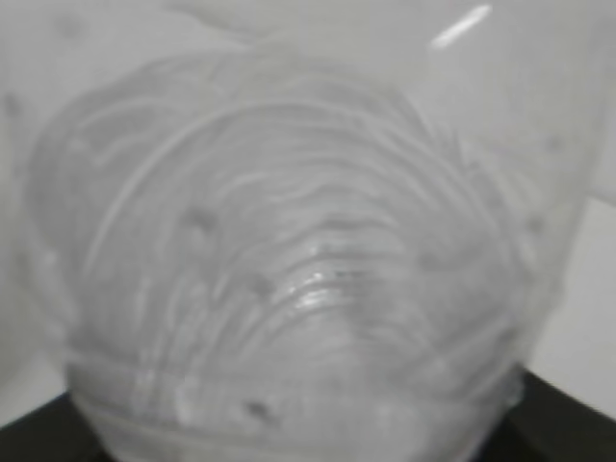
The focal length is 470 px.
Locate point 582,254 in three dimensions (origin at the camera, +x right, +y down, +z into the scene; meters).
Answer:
(0.235, 0.035, 0.411)

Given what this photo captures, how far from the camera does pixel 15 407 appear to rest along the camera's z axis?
223 millimetres

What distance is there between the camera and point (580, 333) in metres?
0.351

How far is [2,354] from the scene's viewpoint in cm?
23.7

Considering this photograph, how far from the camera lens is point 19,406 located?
224 millimetres

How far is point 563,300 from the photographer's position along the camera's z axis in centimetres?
36.9

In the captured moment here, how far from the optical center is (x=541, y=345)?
335mm

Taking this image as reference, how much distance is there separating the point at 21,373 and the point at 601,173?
1.574 feet

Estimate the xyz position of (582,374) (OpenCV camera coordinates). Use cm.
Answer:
(18.7, 11.1, 32.8)

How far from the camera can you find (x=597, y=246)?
423 millimetres

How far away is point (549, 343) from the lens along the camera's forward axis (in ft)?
1.107

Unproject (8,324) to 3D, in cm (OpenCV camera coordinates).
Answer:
(-15.7, 5.8, 24.7)

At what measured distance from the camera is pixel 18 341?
0.797 ft
